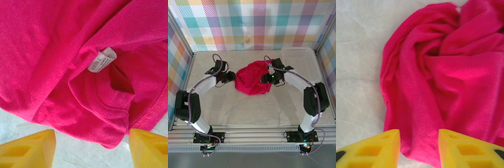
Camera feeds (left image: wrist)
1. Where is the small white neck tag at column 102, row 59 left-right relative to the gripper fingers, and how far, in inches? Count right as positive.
0.4
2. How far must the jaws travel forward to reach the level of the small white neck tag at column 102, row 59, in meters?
0.062
